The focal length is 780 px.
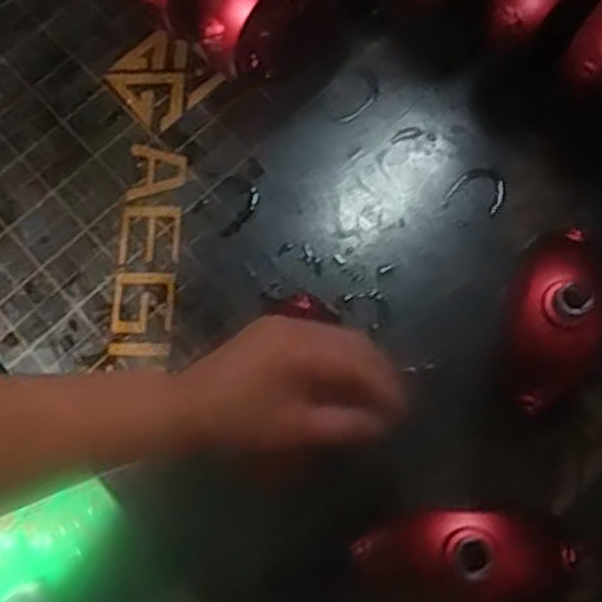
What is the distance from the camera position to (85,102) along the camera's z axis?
73.5 cm

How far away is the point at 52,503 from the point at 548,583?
2.989 feet

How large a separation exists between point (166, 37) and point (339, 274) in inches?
11.46

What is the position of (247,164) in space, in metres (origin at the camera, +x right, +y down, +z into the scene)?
(-0.049, -0.125, 0.702)

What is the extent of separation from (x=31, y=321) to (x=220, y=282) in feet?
0.556

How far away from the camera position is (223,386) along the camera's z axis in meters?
0.429

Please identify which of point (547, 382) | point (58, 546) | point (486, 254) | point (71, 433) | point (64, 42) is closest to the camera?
point (71, 433)

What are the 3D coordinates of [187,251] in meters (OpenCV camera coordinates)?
(-0.101, -0.044, 0.685)

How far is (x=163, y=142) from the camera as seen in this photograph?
2.355 feet

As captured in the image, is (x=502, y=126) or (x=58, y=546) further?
(x=58, y=546)

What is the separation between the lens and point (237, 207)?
27.25 inches

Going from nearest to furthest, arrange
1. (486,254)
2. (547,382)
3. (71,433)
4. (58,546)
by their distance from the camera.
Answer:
1. (71,433)
2. (547,382)
3. (486,254)
4. (58,546)

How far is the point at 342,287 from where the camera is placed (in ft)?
2.198

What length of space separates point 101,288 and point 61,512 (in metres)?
0.733

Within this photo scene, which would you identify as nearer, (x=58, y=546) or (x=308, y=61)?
(x=308, y=61)

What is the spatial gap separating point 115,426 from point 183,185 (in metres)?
0.342

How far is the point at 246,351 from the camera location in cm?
44.7

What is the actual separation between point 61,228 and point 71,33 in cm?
20.9

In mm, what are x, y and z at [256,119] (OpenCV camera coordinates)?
(-42, -170, 715)

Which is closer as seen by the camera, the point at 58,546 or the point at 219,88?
the point at 219,88

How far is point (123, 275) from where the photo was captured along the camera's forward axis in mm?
684

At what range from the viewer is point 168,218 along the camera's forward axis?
2.286 ft

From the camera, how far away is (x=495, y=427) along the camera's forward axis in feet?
2.292
